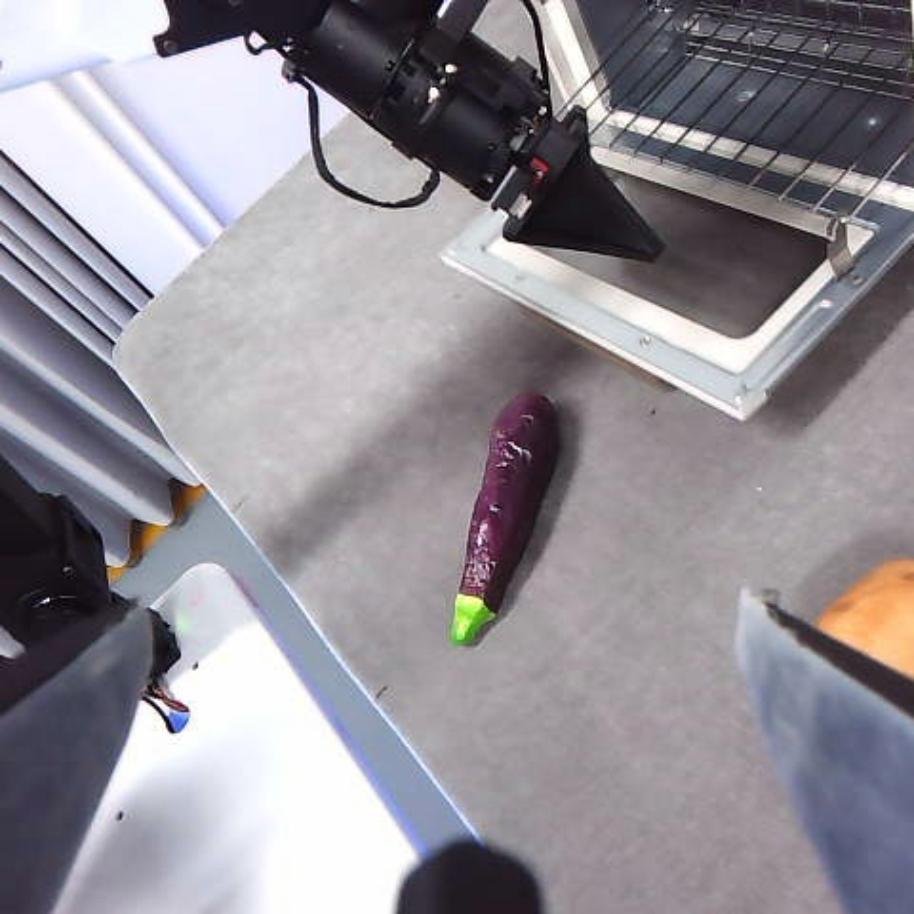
Input: how long the eggplant at column 507, row 486 in real life
Measure in metres. Reply in plain English.
Output: Estimated 0.16 metres.
Input: For my lab report, what is the width of the eggplant at column 507, row 486? Measure in metres. Reply in plain English.
Output: 0.04 metres wide.
Input: what is distance between the eggplant at column 507, row 486 and the black cone at column 604, row 218
Measure in metres. Reply in plain English.
Output: My estimate is 0.17 metres.
Input: Let me know the depth of the eggplant at column 507, row 486. Measure in metres. Reply in plain English.
Output: About 0.53 metres from the camera.
